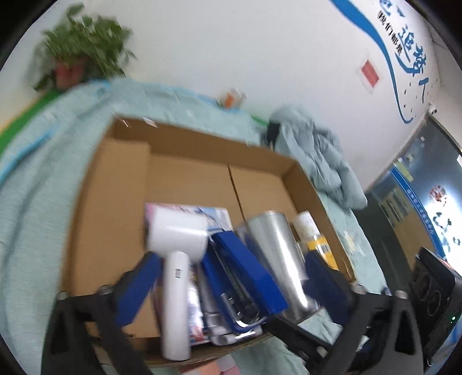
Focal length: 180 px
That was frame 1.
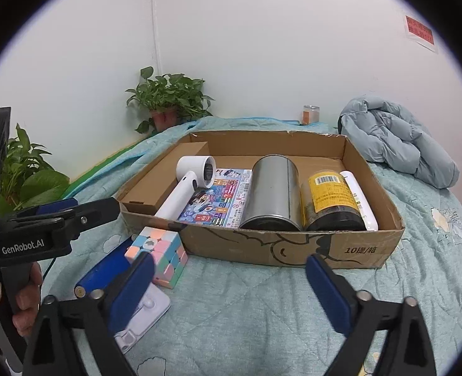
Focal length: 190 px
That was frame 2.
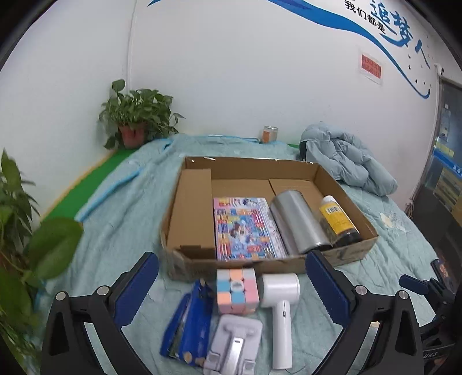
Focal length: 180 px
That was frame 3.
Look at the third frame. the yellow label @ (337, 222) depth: 31 centimetres.
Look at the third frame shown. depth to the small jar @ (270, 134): 95 centimetres.
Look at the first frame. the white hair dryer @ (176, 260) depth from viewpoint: 16 centimetres.
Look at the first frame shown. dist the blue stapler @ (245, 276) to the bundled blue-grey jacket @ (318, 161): 52 centimetres.
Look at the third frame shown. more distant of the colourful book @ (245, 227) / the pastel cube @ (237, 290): The colourful book.
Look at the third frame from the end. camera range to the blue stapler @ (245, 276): 15 centimetres.
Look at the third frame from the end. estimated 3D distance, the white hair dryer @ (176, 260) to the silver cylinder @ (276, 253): 12 centimetres.
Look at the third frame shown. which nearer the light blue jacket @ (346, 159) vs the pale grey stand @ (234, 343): The pale grey stand.
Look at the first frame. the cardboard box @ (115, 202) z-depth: 17 centimetres.
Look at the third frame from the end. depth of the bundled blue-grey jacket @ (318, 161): 54 centimetres.
